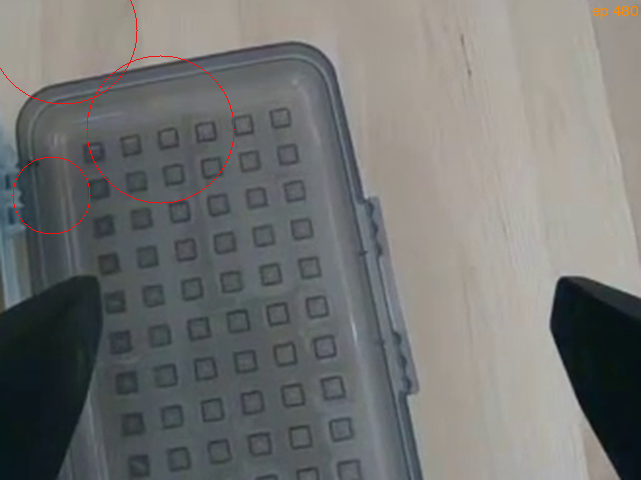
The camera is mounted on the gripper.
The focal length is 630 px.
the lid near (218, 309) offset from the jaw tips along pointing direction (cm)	14.3
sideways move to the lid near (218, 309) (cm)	2.7 to the left
